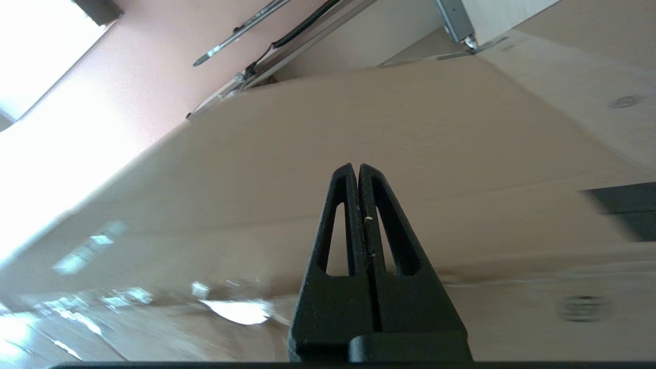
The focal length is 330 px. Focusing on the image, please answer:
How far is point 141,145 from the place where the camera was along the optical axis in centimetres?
175.5

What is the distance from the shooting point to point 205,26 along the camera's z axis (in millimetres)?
1394

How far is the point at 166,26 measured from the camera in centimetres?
140.4

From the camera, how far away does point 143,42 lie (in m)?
1.445

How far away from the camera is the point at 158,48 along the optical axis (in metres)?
1.456
